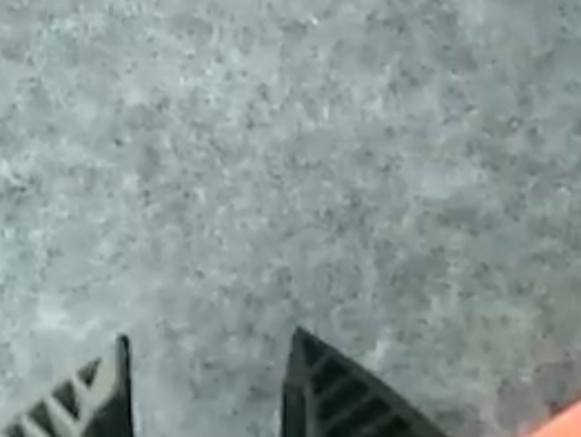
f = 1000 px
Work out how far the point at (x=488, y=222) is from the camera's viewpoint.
17.1 centimeters
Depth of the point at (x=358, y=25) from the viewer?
17.5 centimeters
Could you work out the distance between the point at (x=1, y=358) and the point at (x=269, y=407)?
4.5 centimeters
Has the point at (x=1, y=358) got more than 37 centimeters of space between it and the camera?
No
